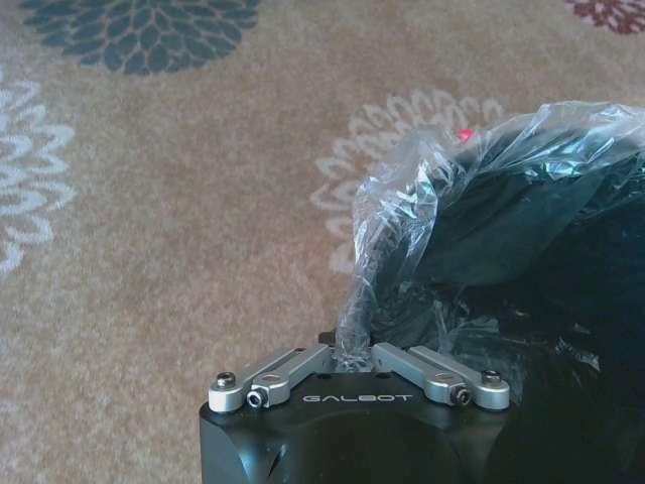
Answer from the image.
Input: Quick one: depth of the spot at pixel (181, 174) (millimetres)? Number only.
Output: 526
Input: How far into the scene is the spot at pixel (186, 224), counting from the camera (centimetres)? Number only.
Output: 49.7
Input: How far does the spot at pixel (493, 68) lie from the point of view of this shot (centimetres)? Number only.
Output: 70.8
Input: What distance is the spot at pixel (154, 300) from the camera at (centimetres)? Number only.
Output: 45.2
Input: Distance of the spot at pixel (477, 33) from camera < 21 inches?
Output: no
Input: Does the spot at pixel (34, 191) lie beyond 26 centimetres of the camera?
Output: yes
